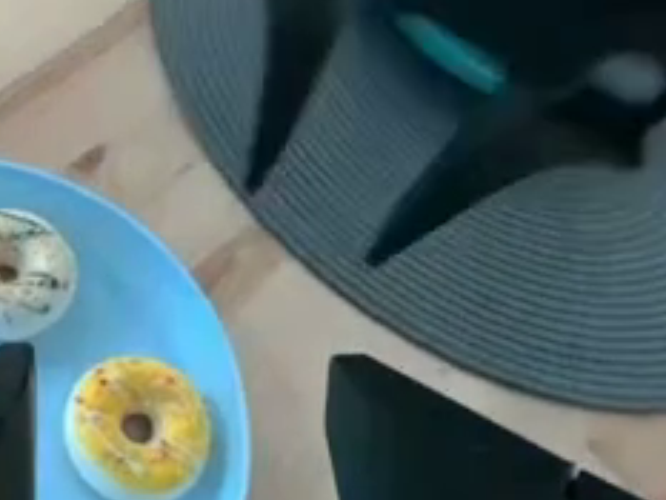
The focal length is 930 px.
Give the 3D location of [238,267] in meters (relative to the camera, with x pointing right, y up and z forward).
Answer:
(-0.038, -0.007, 0.371)

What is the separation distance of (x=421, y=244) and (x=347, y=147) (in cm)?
5.5

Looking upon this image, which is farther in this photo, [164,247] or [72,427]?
[164,247]

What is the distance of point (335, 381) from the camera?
0.361 ft

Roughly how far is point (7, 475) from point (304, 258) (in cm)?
30.6

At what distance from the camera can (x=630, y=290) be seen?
1.508 ft

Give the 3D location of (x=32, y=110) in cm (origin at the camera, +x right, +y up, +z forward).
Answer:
(-12.2, 5.8, 36.4)

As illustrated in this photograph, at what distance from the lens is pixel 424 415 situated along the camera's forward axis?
3.64 inches

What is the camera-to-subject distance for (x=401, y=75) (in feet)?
1.537

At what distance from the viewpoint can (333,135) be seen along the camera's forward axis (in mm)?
428

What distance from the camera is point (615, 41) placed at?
16.4cm

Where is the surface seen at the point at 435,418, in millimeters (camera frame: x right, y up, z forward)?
(9, -16, 92)

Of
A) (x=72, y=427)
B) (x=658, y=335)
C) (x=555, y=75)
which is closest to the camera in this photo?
(x=555, y=75)

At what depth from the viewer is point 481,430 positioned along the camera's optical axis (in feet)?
0.295

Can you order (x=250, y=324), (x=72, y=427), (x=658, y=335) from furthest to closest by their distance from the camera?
(x=658, y=335) > (x=250, y=324) > (x=72, y=427)

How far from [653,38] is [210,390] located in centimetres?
20.4

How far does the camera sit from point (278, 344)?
0.361 meters

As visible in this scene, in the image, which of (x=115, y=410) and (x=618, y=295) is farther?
(x=618, y=295)

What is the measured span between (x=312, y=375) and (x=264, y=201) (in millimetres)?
77

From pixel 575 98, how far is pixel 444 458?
0.166 metres

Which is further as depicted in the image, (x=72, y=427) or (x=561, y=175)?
(x=561, y=175)

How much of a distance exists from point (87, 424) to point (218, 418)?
51 mm

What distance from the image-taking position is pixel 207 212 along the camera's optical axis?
37.7 cm
